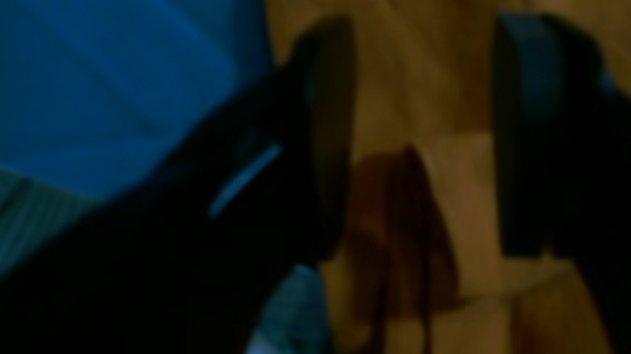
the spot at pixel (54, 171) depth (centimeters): 18
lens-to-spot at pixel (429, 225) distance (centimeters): 16
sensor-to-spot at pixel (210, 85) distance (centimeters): 17
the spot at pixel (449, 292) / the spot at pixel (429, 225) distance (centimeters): 2
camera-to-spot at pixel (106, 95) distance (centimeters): 17
